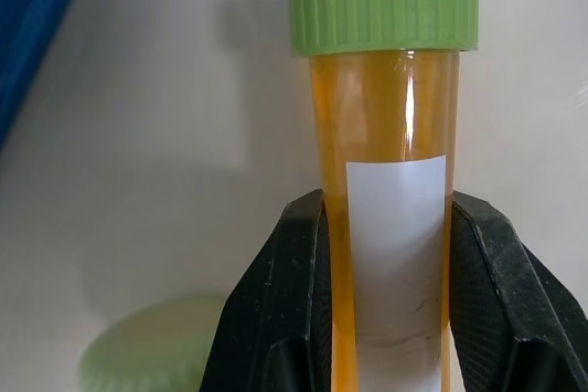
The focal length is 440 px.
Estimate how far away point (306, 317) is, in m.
0.06
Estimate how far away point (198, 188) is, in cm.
11.1
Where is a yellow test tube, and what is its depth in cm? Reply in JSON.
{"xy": [382, 35], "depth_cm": 7.0}
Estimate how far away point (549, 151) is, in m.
0.10
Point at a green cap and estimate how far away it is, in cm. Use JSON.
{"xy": [396, 8], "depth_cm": 7.0}
